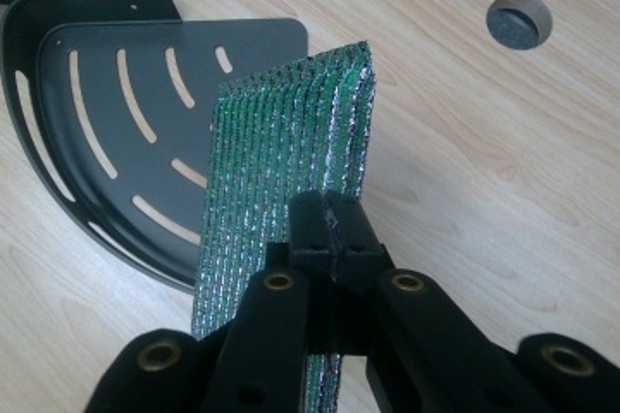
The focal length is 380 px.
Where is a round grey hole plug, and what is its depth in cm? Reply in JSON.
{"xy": [519, 23], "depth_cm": 29.2}
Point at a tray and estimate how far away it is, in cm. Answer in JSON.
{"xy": [90, 121], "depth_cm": 29.3}
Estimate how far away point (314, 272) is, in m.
0.080
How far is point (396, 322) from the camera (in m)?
0.064
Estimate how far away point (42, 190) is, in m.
0.287
